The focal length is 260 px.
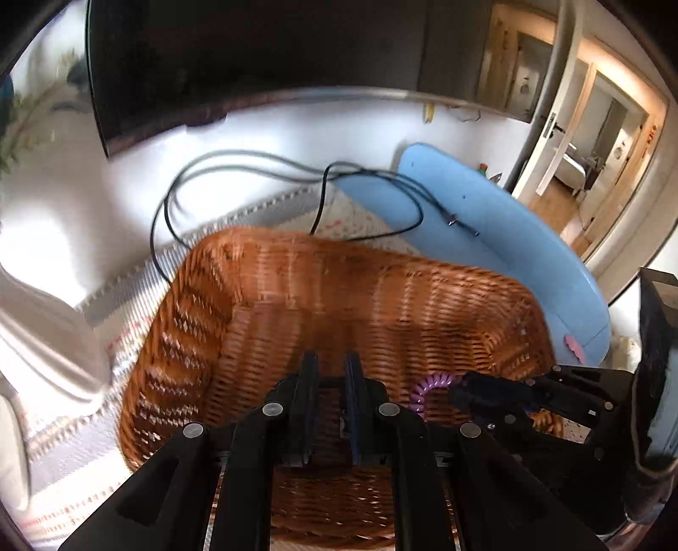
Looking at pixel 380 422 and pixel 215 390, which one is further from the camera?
pixel 215 390

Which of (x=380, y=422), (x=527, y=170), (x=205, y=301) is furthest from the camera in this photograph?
(x=527, y=170)

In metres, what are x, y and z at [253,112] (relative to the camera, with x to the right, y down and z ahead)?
(-0.085, -0.188, 0.223)

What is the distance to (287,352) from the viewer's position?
19.4 cm

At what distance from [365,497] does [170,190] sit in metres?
0.317

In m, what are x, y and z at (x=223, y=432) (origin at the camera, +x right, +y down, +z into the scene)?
(-0.035, 0.046, 0.069)

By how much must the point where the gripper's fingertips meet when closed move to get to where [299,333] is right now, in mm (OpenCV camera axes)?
(-26, 1, 74)

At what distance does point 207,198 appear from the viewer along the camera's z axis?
260mm

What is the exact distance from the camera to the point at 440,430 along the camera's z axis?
0.225ft

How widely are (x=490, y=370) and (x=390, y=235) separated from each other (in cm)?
18.7

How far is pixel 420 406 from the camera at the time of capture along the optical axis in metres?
0.166

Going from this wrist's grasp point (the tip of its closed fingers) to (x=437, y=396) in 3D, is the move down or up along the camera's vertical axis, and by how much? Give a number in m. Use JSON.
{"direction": "down", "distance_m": 0.044}

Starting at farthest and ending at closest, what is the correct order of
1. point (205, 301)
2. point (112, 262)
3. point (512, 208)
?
point (512, 208), point (112, 262), point (205, 301)

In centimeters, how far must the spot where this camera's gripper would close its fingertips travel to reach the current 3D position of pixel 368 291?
8.9

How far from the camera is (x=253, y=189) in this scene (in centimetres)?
29.6

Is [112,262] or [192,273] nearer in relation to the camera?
[192,273]

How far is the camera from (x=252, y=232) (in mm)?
192

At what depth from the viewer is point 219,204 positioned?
278 mm

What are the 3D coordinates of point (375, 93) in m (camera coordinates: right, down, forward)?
(0.036, -0.168, 0.177)

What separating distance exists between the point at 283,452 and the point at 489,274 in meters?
0.199

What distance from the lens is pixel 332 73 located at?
14.1 cm

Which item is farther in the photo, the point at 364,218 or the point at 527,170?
the point at 527,170

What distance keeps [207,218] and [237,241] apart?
12.4cm

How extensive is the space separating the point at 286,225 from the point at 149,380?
0.219 meters

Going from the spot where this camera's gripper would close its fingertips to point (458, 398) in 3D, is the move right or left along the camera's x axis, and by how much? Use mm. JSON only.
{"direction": "right", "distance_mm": 81}

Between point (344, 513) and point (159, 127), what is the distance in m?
0.250

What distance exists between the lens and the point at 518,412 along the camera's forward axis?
0.110 meters
